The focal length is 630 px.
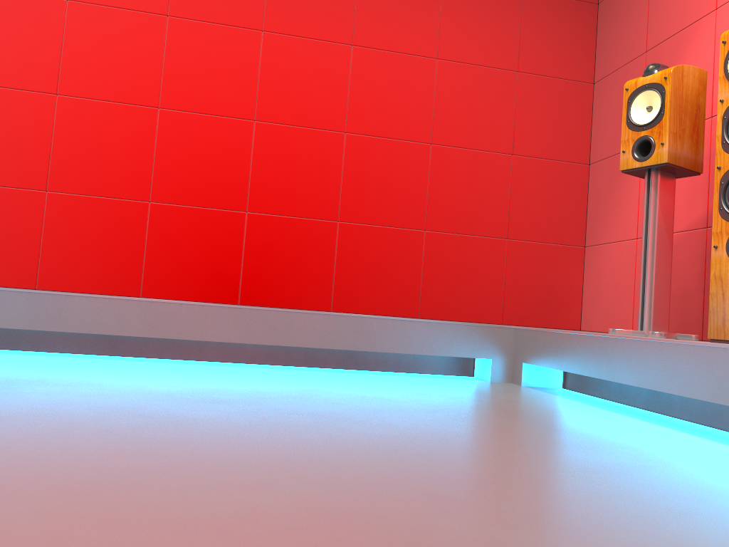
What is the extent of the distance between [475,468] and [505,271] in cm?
264

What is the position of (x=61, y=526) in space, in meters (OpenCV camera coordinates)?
(-0.34, 0.28, 0.70)

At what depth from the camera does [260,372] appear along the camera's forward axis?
2.47 metres

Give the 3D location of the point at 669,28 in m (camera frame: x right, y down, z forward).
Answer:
(1.53, -1.23, 3.18)

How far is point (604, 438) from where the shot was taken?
61.1 inches

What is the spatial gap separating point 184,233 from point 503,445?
2393 millimetres

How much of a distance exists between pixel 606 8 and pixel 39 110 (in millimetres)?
3238

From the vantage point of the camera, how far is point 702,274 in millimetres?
2804

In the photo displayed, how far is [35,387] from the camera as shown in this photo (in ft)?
5.50

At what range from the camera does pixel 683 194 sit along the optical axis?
117 inches

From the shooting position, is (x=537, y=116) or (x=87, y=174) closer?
(x=87, y=174)

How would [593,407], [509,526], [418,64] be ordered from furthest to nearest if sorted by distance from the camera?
[418,64] > [593,407] > [509,526]

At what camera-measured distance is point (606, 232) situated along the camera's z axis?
3.57 m

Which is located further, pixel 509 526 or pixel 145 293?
pixel 145 293

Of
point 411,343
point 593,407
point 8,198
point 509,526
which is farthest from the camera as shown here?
point 8,198

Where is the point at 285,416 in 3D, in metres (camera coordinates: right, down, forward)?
(-0.19, 0.34, 1.52)

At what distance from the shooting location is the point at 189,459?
1.04 metres

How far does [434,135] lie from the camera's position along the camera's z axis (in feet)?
11.9

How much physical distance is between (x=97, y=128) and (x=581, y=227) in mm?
2773

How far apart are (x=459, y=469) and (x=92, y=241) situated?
2.67 meters

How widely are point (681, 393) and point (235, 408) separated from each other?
47.5 inches

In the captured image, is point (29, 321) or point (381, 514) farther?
point (29, 321)

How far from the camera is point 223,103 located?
11.1 feet
